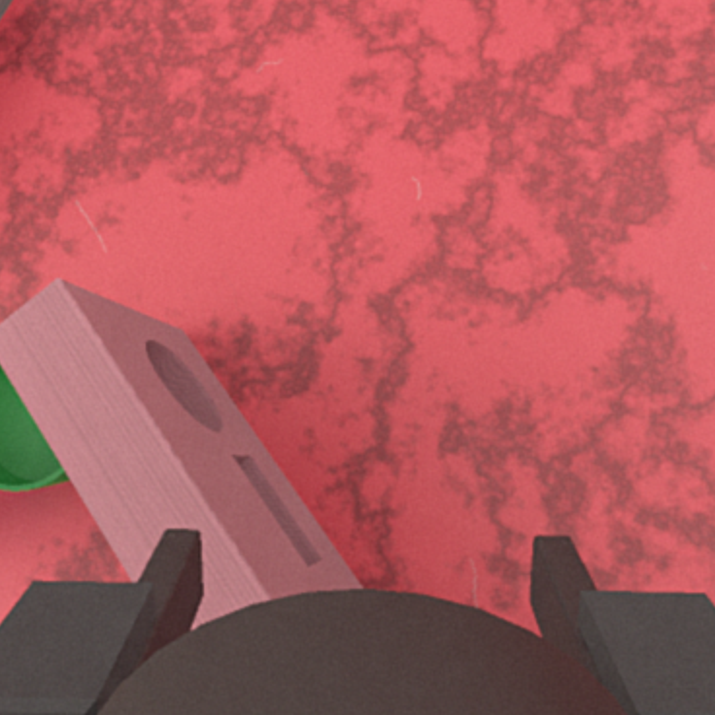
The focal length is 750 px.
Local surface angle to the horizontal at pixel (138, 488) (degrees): 0
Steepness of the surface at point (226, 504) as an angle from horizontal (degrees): 90
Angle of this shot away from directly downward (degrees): 13
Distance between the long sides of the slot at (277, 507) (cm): 1.9
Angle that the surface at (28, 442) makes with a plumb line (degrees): 90
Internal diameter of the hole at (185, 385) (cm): 3.7
